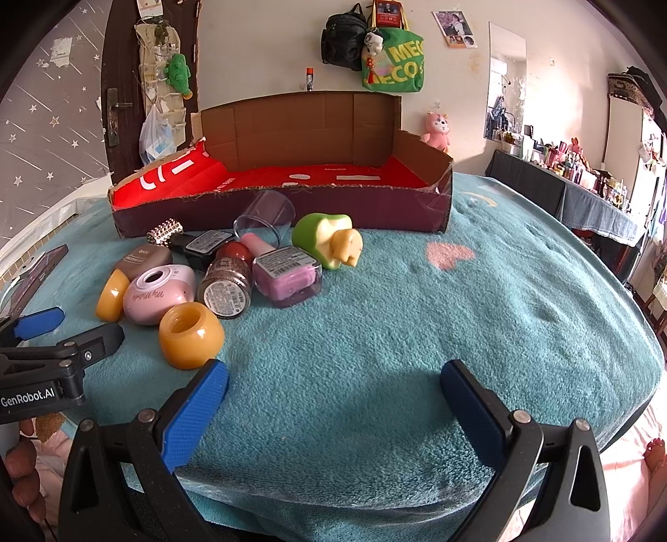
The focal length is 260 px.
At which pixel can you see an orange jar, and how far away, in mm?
(191, 336), 106 mm

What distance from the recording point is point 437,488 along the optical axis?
0.068 m

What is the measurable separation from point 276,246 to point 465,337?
150mm

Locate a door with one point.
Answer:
(125,84)

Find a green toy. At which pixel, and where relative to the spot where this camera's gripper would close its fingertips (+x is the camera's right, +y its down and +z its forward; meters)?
(327, 240), offset (-0.005, -0.067, 0.027)

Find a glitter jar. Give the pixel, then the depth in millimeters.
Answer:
(227, 284), 128 millimeters

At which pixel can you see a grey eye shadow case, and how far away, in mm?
(144, 255), 163 mm

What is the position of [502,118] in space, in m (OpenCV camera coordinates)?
(1.063, -1.084, 1.076)

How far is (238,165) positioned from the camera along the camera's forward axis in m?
0.416

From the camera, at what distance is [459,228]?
0.235m

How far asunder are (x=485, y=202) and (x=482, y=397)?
1.140 feet

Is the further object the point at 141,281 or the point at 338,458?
the point at 141,281

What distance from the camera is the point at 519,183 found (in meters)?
1.020

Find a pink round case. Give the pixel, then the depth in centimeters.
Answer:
(161, 294), 12.2 centimeters

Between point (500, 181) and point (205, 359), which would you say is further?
point (500, 181)

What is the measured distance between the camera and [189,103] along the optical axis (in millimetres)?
982

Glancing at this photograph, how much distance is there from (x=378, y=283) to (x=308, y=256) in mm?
48

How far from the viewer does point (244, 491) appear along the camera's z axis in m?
0.068

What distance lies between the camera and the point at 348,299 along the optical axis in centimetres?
15.2

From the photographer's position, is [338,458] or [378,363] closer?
[338,458]

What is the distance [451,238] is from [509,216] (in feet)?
0.504

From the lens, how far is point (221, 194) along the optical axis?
0.623 ft

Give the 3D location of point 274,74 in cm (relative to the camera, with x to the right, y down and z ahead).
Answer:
(-33.1, -120.2, 101.7)
